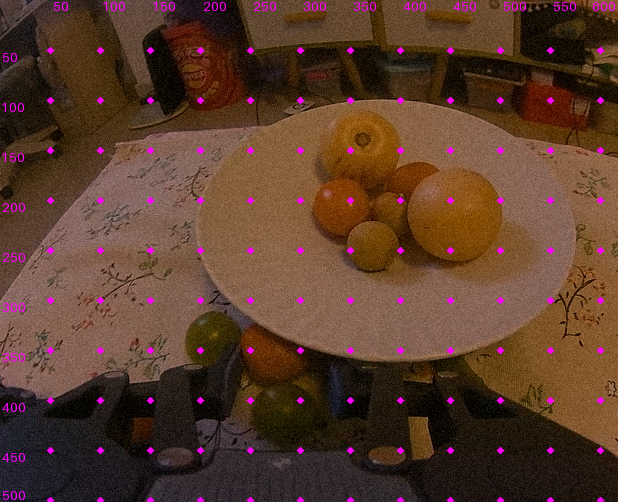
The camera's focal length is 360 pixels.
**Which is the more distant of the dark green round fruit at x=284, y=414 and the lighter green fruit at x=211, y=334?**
the lighter green fruit

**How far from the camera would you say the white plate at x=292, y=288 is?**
0.161 meters

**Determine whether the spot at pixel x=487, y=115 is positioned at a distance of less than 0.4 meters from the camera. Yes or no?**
no

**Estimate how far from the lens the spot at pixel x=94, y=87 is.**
1.329 meters

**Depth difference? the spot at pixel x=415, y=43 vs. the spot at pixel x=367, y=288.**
0.654 meters

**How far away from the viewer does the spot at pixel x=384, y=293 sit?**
0.165 meters

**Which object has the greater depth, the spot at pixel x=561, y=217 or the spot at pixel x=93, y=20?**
the spot at pixel x=93, y=20

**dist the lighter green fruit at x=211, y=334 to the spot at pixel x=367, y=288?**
0.077 meters

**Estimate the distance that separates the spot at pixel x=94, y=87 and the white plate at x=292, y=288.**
1.717 meters

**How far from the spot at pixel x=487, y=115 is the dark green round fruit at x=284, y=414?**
1.048 meters

